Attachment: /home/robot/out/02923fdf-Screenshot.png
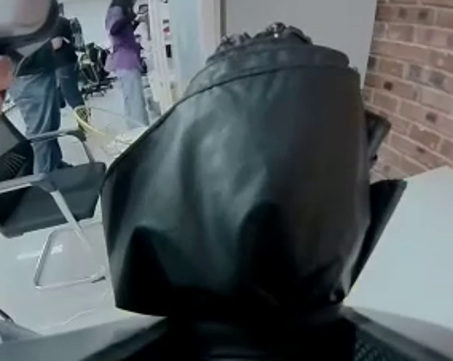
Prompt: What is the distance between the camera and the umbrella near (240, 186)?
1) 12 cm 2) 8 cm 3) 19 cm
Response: 2

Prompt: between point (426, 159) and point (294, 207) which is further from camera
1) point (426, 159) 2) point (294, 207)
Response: 1

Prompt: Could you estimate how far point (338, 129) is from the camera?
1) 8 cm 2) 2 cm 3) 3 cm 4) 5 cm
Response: 1

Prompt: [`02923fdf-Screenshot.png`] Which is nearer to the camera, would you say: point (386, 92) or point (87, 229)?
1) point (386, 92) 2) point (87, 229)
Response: 1

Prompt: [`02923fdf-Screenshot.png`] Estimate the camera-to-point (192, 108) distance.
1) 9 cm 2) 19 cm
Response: 1

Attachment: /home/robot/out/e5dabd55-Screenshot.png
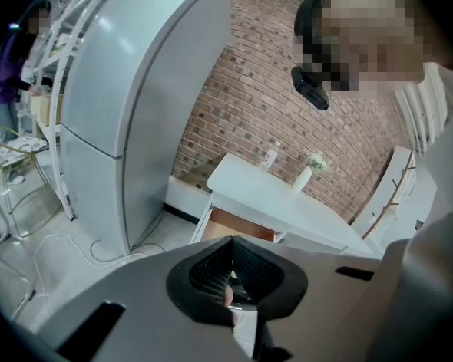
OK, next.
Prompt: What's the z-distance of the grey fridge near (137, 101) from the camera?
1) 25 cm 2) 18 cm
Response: 1

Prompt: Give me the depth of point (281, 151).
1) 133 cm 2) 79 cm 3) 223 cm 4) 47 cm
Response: 2

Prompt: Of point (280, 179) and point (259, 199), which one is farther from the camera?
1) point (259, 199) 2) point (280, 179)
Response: 2

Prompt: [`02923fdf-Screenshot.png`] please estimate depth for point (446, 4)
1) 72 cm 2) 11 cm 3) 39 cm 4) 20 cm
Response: 3

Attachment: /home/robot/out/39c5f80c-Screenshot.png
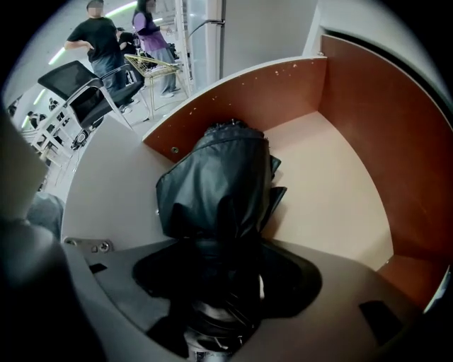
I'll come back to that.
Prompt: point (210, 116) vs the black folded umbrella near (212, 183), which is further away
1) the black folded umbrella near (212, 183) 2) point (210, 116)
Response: 2

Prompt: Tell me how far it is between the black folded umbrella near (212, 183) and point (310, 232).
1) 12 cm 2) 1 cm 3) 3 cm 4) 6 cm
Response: 1

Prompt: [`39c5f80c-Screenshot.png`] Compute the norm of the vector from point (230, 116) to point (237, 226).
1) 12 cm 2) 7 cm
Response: 1

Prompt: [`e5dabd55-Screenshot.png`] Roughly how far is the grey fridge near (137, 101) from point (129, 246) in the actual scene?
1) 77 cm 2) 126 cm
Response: 1

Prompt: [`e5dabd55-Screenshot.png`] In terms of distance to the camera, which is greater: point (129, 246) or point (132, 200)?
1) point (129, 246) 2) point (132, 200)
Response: 1

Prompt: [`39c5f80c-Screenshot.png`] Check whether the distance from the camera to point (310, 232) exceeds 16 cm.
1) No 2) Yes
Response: 1

